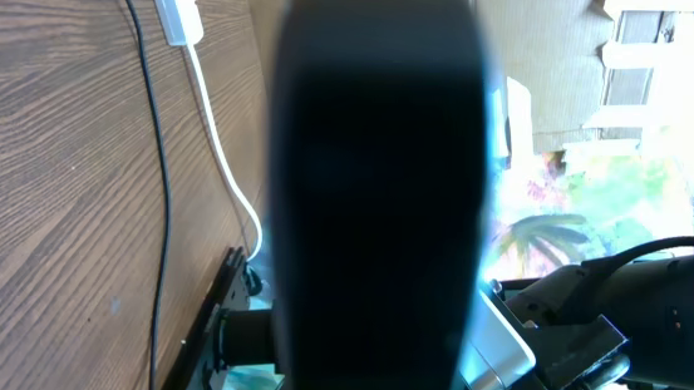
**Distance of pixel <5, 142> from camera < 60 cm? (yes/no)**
Yes

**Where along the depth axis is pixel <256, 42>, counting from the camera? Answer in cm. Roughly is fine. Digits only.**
83

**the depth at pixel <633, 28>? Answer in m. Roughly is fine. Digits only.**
0.84

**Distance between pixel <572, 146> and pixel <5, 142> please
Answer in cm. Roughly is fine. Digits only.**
106

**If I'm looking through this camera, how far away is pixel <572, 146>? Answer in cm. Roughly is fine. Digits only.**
98

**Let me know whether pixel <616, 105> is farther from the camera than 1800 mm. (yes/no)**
No

